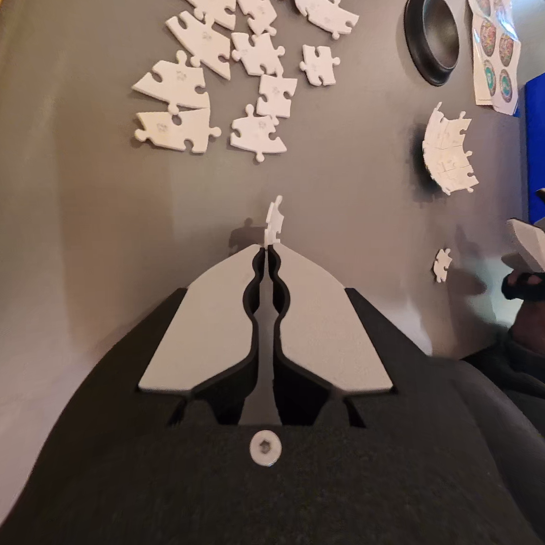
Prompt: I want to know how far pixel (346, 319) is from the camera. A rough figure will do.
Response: 8 centimeters.

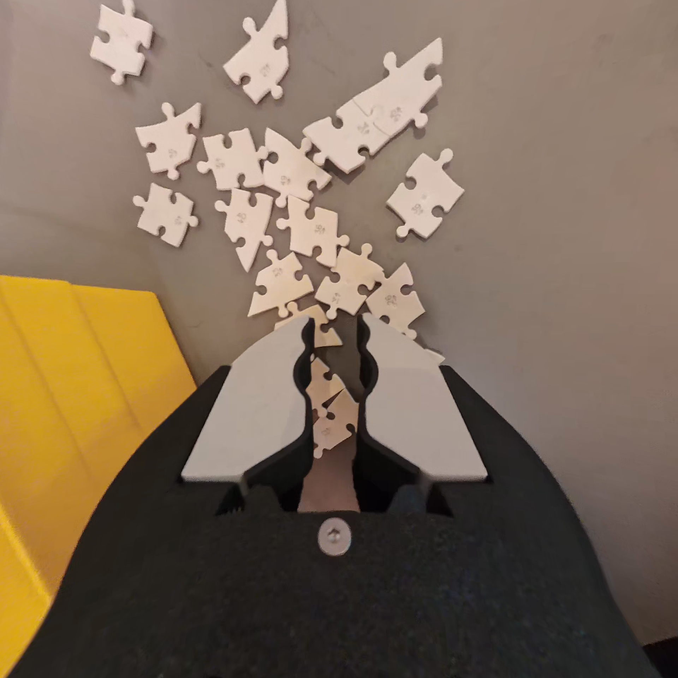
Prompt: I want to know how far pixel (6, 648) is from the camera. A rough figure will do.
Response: 19 centimeters.

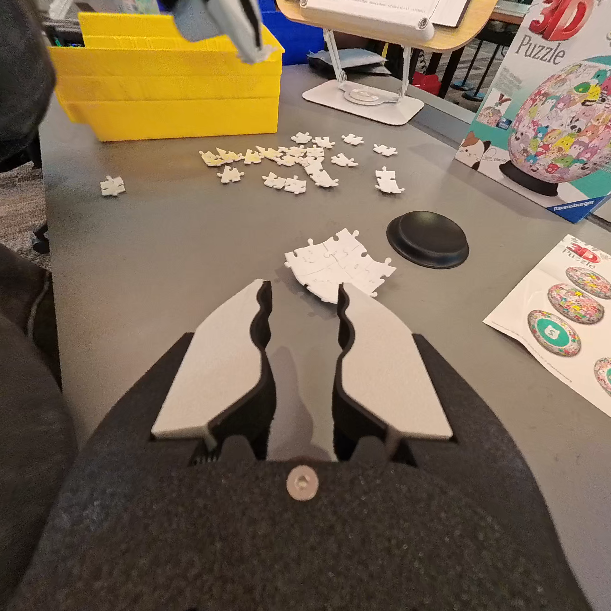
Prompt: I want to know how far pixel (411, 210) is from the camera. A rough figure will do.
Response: 33 centimeters.

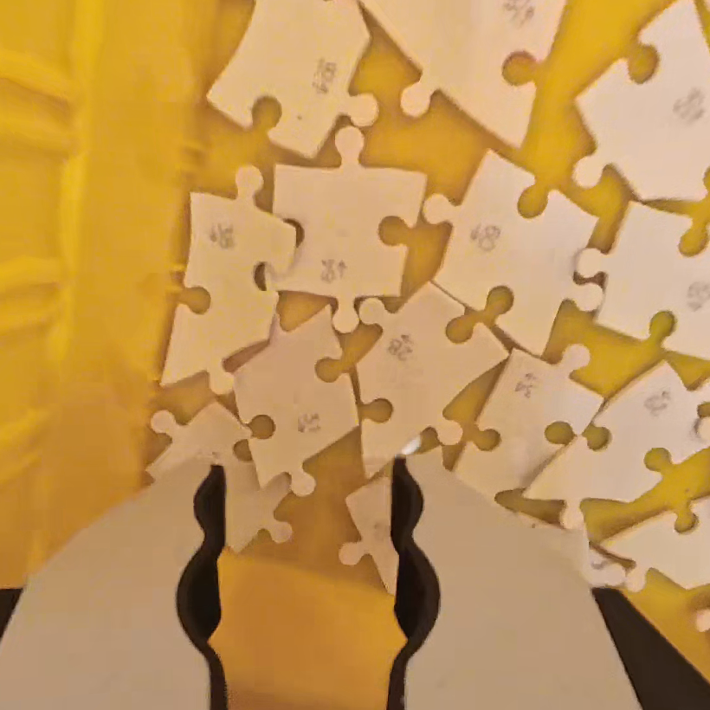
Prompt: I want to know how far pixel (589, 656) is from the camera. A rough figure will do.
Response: 8 centimeters.

